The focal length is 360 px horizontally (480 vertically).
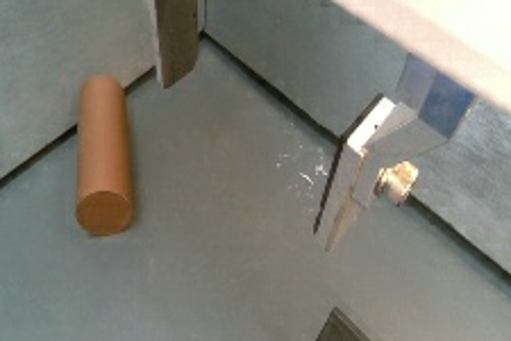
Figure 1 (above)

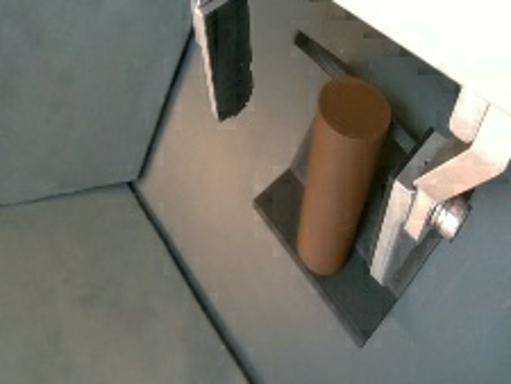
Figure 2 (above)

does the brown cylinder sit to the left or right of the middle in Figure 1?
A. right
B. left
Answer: B
